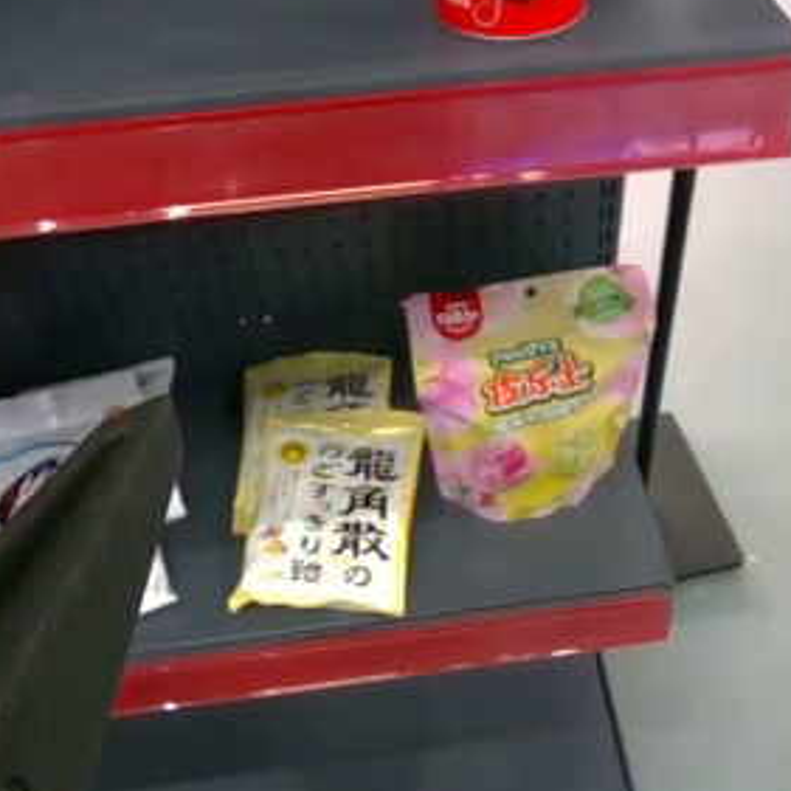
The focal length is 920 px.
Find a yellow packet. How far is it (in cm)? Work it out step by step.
Position in the image: (327, 555)
Endpoints: (260, 504), (408, 521)
Apparent size = √((408 - 260)² + (521 - 504)²) = 149 px
Real size ≈ 11.9 cm
Distance = focal length × real size / apparent size = 920 × 11.9 / 149 = 73.5 cm
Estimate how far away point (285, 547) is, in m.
0.71
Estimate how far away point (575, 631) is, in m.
0.71
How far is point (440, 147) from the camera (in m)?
0.38
